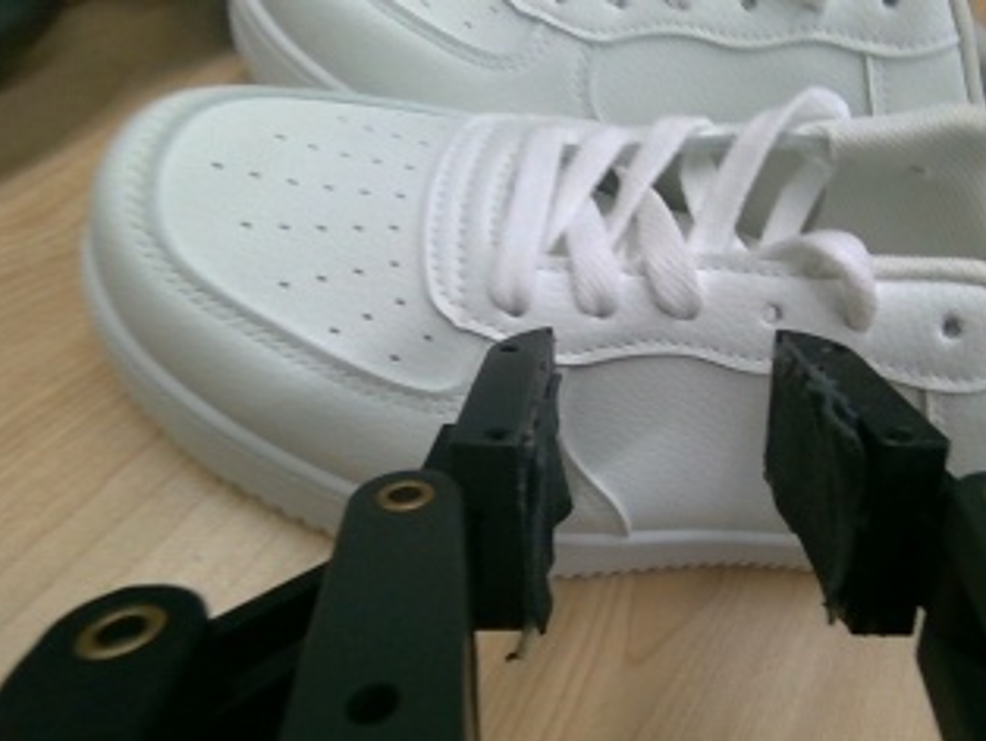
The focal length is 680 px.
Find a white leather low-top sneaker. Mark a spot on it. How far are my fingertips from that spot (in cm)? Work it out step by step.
Where the fingertips would meet: at (657, 389), depth ≈ 11.2 cm
White leather low-top sneaker: at (340, 237), depth ≈ 13.4 cm
Forward = object depth − fingertip depth = 13.4 − 11.2 = 2.2 cm
Right of the fingertips ≈ -6.0 cm
Down from the fingertips ≈ -3.0 cm
Total distance = √(forward² + right² + down²) = √(2.2² + (-6.0)² + (-3.0)²) = 7.1 cm
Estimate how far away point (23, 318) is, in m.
0.17
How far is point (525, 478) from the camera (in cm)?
8.0
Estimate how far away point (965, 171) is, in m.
0.15
